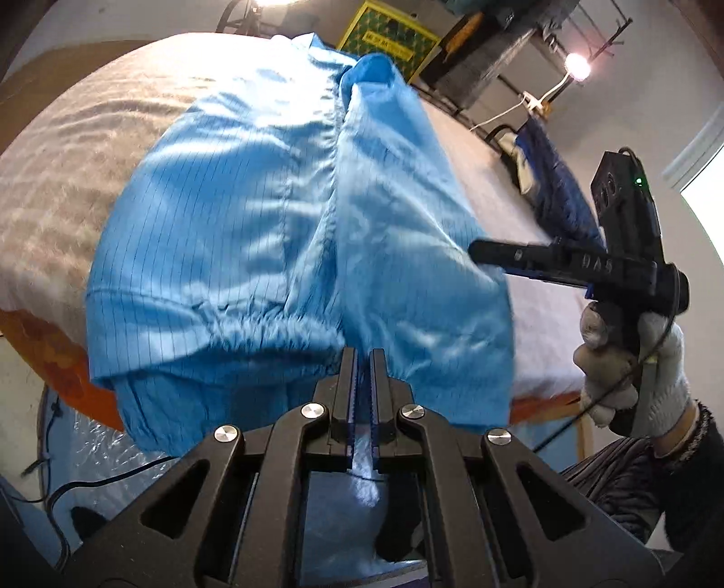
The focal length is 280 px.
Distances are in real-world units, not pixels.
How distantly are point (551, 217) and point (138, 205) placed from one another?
1.979 ft

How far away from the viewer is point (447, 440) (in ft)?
0.210

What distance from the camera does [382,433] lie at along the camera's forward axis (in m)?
0.071

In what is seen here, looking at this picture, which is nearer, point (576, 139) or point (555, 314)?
point (555, 314)

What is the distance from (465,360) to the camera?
14.6 centimetres

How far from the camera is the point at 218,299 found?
0.391 feet

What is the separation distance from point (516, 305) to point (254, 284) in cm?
25.0

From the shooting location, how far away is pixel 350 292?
138 millimetres

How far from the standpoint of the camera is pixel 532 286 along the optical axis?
1.002 feet

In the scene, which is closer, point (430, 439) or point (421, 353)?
point (430, 439)

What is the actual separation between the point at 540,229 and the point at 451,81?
2.372 ft

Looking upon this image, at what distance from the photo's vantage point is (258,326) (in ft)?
0.362

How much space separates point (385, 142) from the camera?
22.9cm

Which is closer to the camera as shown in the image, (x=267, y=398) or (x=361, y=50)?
(x=267, y=398)

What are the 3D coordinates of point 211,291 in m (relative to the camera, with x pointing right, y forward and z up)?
(-0.073, 0.120, -0.002)

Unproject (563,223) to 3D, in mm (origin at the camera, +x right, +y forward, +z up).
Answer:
(401, 442, 127)

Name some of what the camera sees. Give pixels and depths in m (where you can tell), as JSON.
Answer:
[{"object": "bed", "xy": [59, 181]}, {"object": "blue garment", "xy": [254, 217], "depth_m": 0.154}]

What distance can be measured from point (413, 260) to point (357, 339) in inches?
2.30
